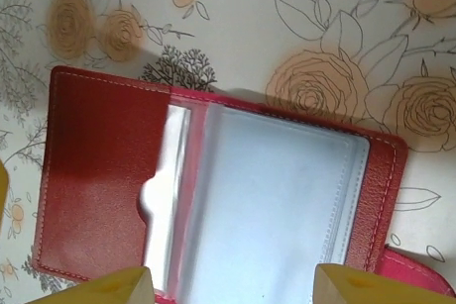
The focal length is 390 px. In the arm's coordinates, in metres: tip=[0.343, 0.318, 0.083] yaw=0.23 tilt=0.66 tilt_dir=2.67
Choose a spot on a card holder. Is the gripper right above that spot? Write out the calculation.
Card holder: pixel (286, 192)
Going straight down, the gripper lands at: (317, 222)
Offset right in the picture ~ -0.012 m
Offset up in the picture ~ 0.011 m
Picture right, in the arm's axes = (cos(yaw), sin(yaw)) = (cos(0.23), sin(0.23)) = (0.974, 0.228)
Picture up, in the arm's axes = (-sin(yaw), cos(yaw)) = (-0.228, 0.974)
Move = offset right * picture right + offset up * picture up = -0.012 * (0.974, 0.228) + 0.011 * (-0.228, 0.974) = (-0.014, 0.008) m
Goal = tip + move = (0.343, 0.318) + (-0.014, 0.008) = (0.329, 0.326) m
Length of the move = sqrt((-0.014)**2 + 0.008**2) = 0.016 m
Lined up (within 0.02 m)? 0.016 < 0.02, so yes
